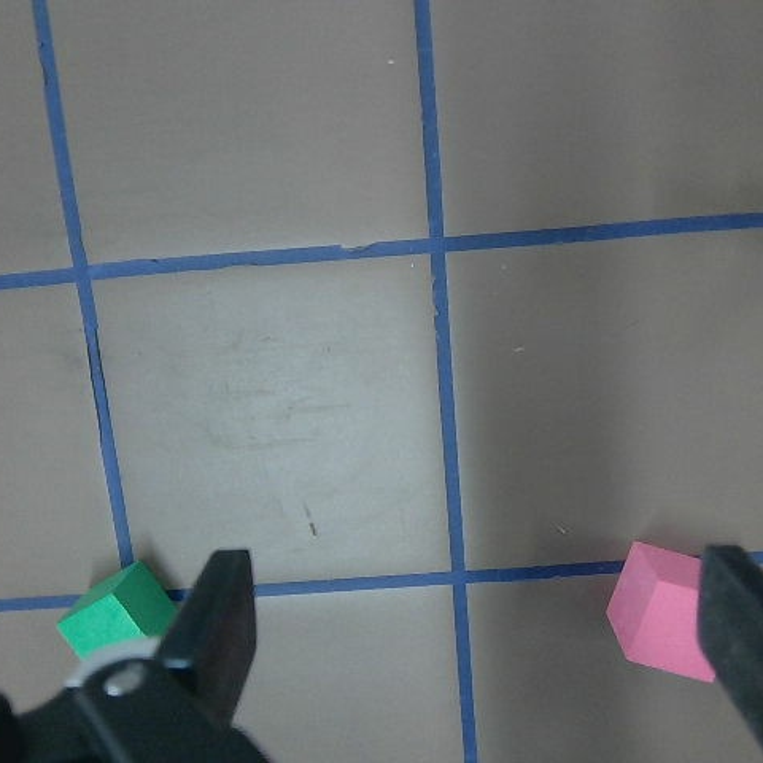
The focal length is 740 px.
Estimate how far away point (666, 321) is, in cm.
49.6
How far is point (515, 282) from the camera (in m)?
0.492
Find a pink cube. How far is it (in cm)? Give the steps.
Position in the image: (655, 600)
Edges: (654, 666), (684, 555)
Size in pixels = sqrt((684 - 654)**2 + (666 - 555)**2) = 115 px
Actual size ~ 7.8 cm
Distance from the camera = focal length * actual size / size in pixels = 740 * 7.8 / 115 = 50.2 cm
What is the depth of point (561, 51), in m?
0.461
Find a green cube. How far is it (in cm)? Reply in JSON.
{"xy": [129, 604], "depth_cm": 50.0}
